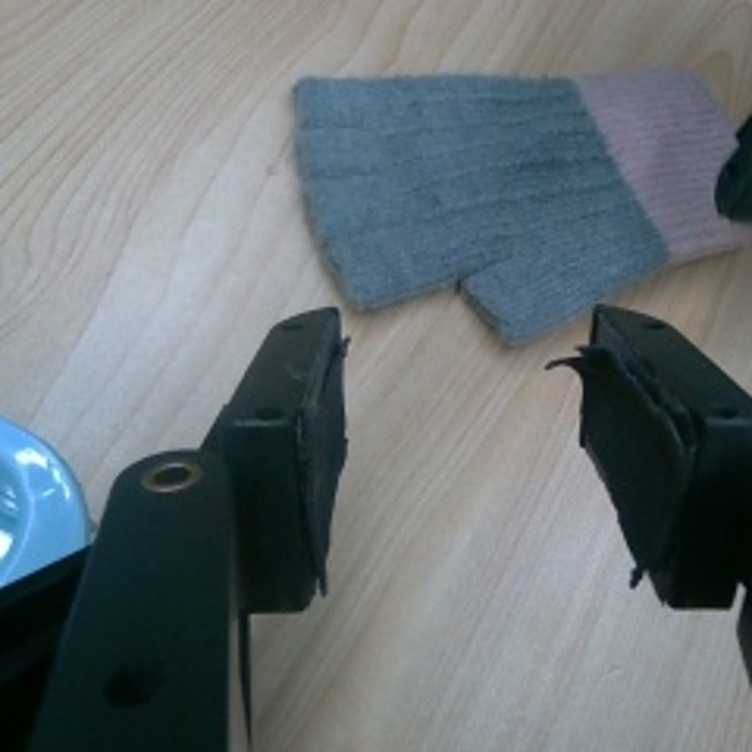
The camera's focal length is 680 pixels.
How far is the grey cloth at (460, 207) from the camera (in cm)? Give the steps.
Physical size ≈ 11.5 cm
Edges: (308, 212), (637, 203)
Size in the image = sqrt((637 - 308)^2 + (212 - 203)^2) = 329 px
Depth = focal length * physical size / size in the image = 680 * 11.5 / 329 = 23.8 cm
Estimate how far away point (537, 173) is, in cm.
23.6
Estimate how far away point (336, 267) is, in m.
0.209
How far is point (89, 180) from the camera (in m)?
0.210
